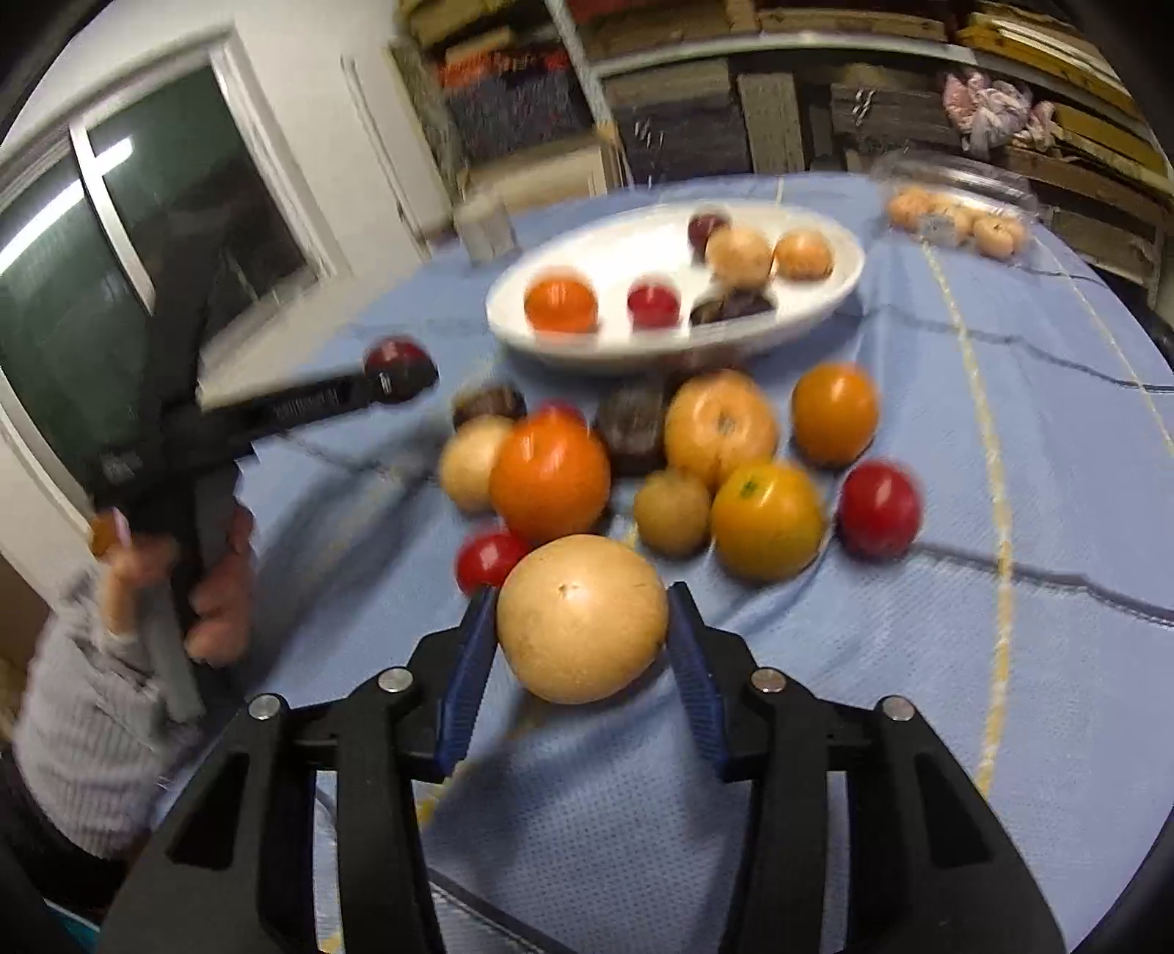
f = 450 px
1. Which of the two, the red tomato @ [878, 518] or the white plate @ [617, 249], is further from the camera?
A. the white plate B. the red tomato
A
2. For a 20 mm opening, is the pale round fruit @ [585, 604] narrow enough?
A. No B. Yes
A
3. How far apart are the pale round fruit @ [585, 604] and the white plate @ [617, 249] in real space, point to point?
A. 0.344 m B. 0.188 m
A
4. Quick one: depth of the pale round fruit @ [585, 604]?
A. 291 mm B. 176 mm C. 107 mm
C
